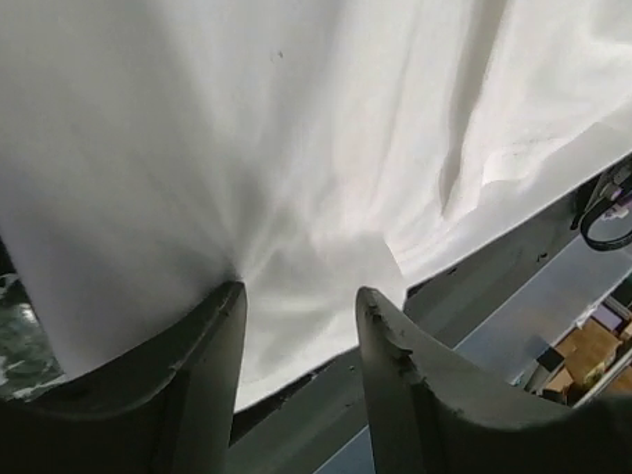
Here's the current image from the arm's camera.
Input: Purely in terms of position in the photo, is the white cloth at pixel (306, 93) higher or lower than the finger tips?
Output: higher
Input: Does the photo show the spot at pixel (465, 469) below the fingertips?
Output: yes
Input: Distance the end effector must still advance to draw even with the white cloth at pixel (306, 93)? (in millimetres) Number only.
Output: 20
